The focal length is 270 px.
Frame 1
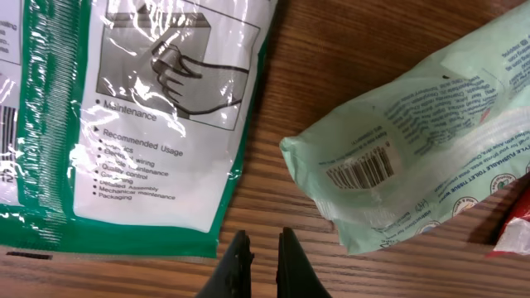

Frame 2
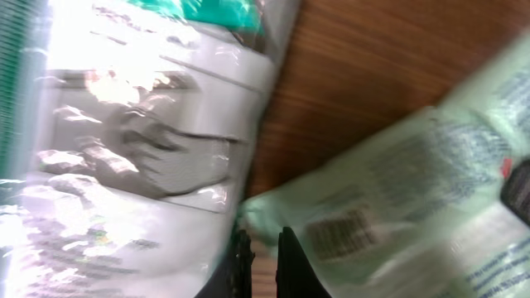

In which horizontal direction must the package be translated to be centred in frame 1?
Left.
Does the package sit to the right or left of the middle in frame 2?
Left.
